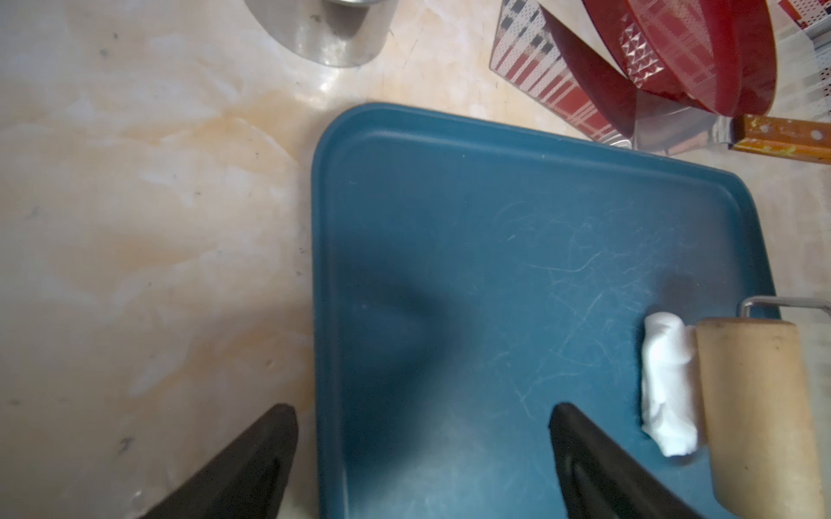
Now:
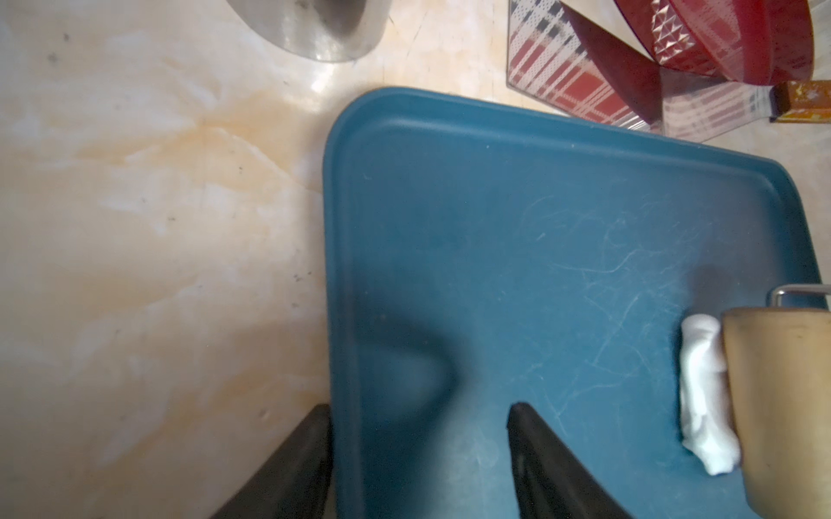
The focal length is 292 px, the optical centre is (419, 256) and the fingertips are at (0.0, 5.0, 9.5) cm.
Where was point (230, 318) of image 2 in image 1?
[244, 280]
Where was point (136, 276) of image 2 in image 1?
[167, 239]
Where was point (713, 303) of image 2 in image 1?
[675, 303]
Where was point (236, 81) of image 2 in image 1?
[255, 80]
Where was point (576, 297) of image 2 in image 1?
[543, 293]
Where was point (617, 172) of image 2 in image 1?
[585, 181]
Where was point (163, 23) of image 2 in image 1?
[197, 27]
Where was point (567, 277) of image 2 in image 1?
[534, 275]
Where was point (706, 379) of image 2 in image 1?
[666, 371]
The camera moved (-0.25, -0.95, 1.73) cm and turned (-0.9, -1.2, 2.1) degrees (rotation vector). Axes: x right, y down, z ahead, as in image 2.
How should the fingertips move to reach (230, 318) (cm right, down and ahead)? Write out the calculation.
Match in image 1: (244, 280)
Lens distortion: small
Corrected for the turn = (244, 280) rotated by (0.9, 1.2, -2.1) degrees = (253, 281)
Parallax in y = 281 − 318 = -37 px
Pixels from centre = 281 − 256 = 25 px
Depth = (focal length × move down − pixels from centre × move ahead) ÷ parallax = (292 × (-0.95) − 25 × 1.73) ÷ (-37) = (-277.4 − 43.25) ÷ (-37) = -320.65 ÷ (-37) = 8.7 cm
Right of the camera = (x − centre x) × depth ÷ focal length = (230 − 419) × 8.7 ÷ 292 = -5.6 cm
Down from the camera = (y − centre y) × depth ÷ focal length = (318 − 256) × 8.7 ÷ 292 = 1.8 cm
From the fingertips = (right, down, depth) − fingertips = (-5.6, 1.8, 8.7) − (0.0, 5.0, 9.5) = (-5.6, -3.2, -0.8) cm
Between the fingers? no
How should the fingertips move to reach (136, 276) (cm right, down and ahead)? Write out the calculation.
Match in image 1: (167, 239)
Lens distortion: small
Corrected for the turn = (167, 239) rotated by (0.9, 1.2, -2.1) degrees = (177, 244)
Parallax in x = 177 − 136 = 41 px
Pixels from centre = 177 − 419 = -242 px
Depth = (focal length × move right − pixels from centre × move ahead) ÷ parallax = (292 × (-0.25) − (-242) × 1.73) ÷ 41 = (-73 − (-418.66)) ÷ 41 = 345.66 ÷ 41 = 8.4 cm
Right of the camera = (x − centre x) × depth ÷ focal length = (136 − 419) × 8.4 ÷ 292 = -8.1 cm
Down from the camera = (y − centre y) × depth ÷ focal length = (276 − 256) × 8.4 ÷ 292 = 0.6 cm
From the fingertips = (right, down, depth) − fingertips = (-8.1, 0.6, 8.4) − (0.0, 5.0, 9.5) = (-8.1, -4.4, -1.1) cm
Between the fingers? no
